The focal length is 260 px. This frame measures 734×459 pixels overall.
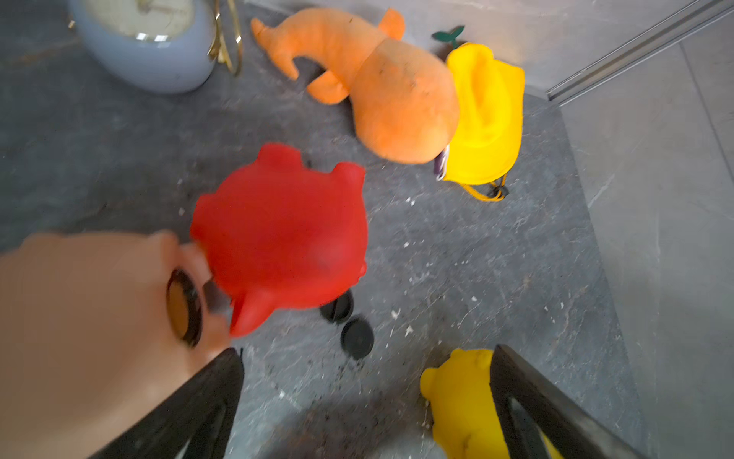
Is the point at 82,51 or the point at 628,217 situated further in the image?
the point at 628,217

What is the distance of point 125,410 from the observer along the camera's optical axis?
0.349ft

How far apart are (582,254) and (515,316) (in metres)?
0.24

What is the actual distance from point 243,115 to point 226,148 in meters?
0.04

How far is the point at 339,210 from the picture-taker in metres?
0.16

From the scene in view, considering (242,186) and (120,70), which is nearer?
(242,186)

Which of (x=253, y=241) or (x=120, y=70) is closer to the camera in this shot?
(x=253, y=241)

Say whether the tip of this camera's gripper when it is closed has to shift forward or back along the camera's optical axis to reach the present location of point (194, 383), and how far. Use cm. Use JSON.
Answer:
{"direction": "back", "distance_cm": 2.0}

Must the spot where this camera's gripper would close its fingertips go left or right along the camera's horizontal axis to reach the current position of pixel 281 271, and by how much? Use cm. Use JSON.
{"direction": "left", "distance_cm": 4.8}

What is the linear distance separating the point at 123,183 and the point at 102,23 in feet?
0.33

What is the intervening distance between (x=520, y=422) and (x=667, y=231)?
63.5cm

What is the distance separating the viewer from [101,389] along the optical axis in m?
0.10

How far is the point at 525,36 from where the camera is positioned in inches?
16.54

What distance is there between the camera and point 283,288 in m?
0.15

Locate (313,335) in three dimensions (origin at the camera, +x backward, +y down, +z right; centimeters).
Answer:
(-23.6, 10.0, -4.8)

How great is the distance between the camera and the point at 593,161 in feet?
1.80

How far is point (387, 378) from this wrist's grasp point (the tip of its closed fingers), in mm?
194

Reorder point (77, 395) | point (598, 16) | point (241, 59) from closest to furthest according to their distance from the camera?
point (77, 395) → point (241, 59) → point (598, 16)

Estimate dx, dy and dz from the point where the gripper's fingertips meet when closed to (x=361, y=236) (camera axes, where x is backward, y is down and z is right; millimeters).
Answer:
(-79, -40, -3)

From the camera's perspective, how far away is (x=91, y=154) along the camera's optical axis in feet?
0.62

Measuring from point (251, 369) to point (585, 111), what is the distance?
2.432ft

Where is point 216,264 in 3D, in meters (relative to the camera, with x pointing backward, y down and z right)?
(-0.148, 0.024, -0.086)

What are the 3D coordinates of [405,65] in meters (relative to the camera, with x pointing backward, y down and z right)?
(-0.239, -0.134, 0.037)

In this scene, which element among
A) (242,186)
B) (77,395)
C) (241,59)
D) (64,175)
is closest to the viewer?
(77,395)

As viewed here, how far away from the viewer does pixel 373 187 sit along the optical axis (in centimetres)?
29.9

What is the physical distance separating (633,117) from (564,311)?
385 mm

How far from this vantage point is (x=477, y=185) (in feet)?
1.25
